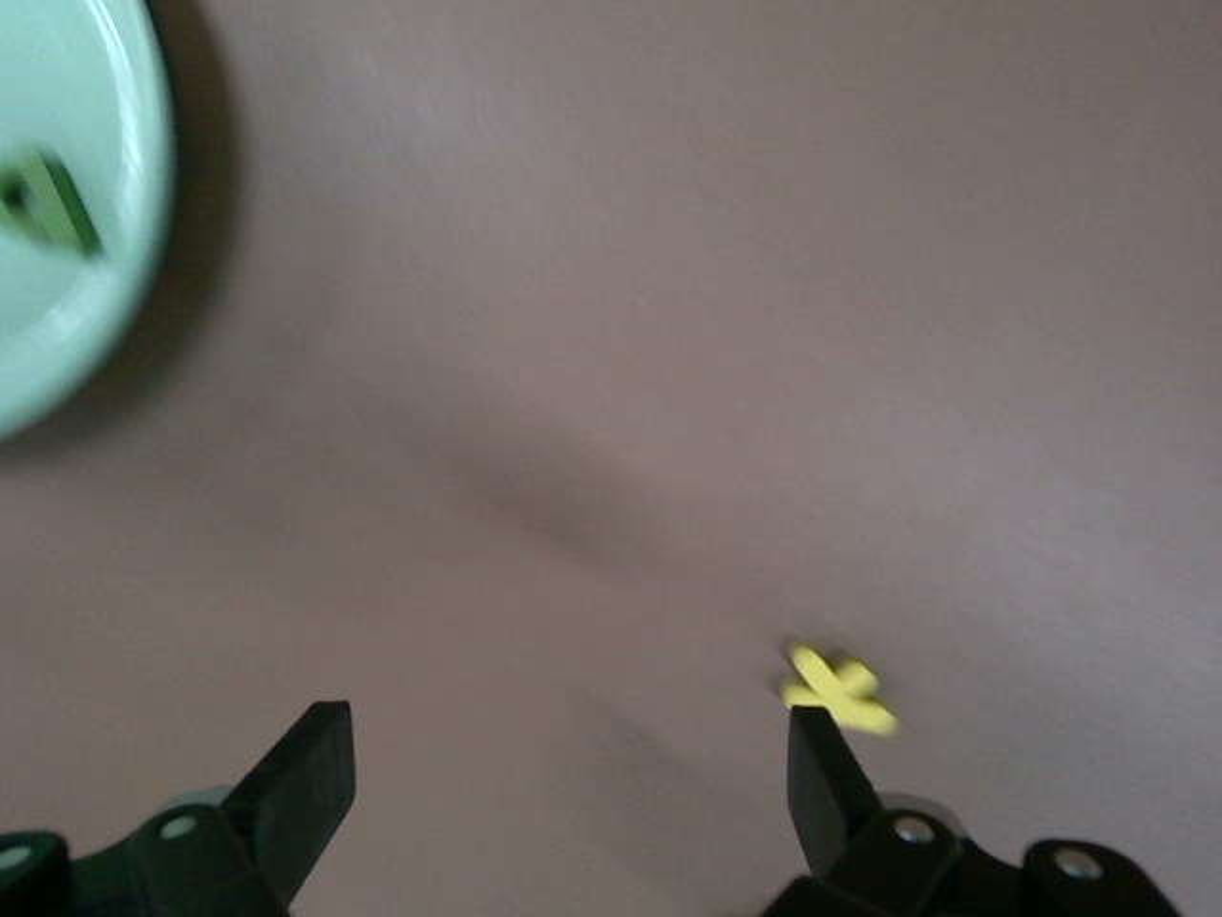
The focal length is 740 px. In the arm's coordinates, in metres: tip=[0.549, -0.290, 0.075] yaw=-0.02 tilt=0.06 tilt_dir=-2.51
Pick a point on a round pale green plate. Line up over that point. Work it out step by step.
Round pale green plate: pixel (83, 75)
Where the gripper would land: (597, 624)
Gap right in the image: about -0.153 m
Gap up in the image: about 0.176 m
Image right, in the arm's axes = (cos(yaw), sin(yaw)) = (cos(-0.02), sin(-0.02)) = (1.000, -0.020)
Image up, in the arm's axes = (-sin(yaw), cos(yaw)) = (0.020, 1.000)
Move = gap right * image right + gap up * image up = -0.153 * (1.000, -0.020) + 0.176 * (0.020, 1.000) = (-0.149, 0.179) m
Goal = tip + move = (0.549, -0.290) + (-0.149, 0.179) = (0.400, -0.111) m
Distance to move = sqrt((-0.149)^2 + 0.179^2) = 0.233 m
Lined up before moving (within 0.02 m)? 0.233 >= 0.02, so no
